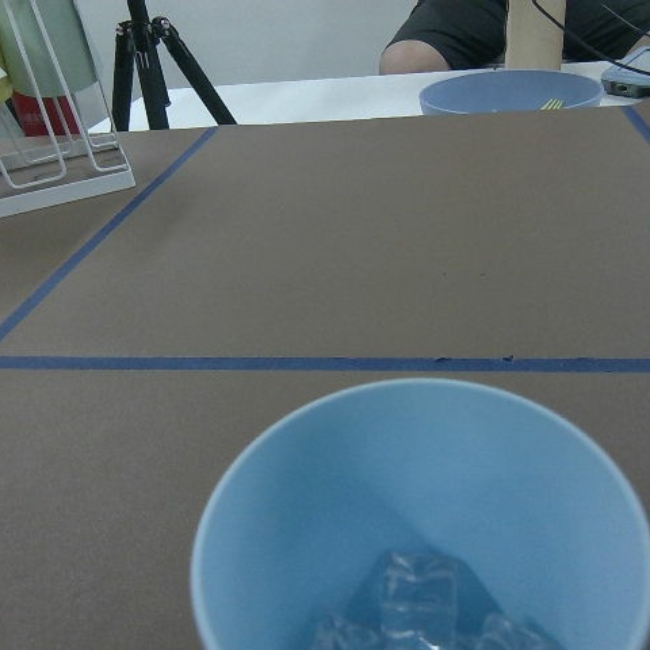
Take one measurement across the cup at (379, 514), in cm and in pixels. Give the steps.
Physical size ≈ 7.8 cm
Endpoints: (203, 514), (645, 514)
Size in the image = 645 - 203 = 442 px
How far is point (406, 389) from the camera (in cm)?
13.9
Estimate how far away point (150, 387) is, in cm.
29.0
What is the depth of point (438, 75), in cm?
118.1
